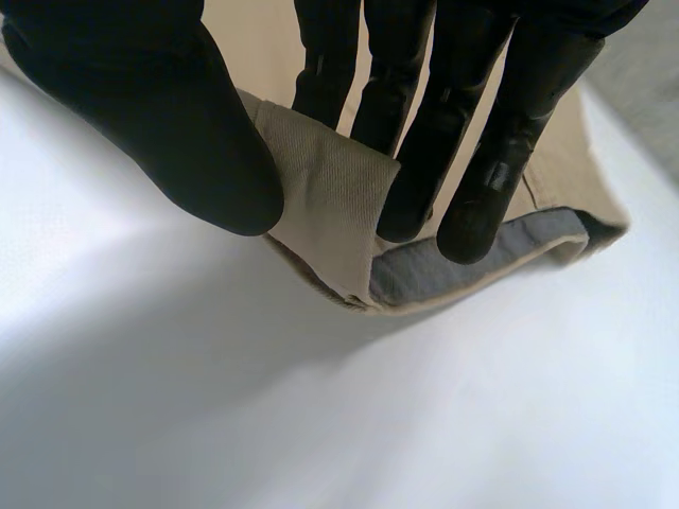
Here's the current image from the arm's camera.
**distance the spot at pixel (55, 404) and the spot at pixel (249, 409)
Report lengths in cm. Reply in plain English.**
About 6.7 centimetres apart.

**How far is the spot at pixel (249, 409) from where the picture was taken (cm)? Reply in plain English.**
Its depth is about 16.6 centimetres.

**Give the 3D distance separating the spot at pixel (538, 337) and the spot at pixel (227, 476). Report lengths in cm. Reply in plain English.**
I get 20.3 centimetres.

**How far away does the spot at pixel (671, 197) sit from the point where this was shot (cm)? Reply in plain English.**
53.3 centimetres.

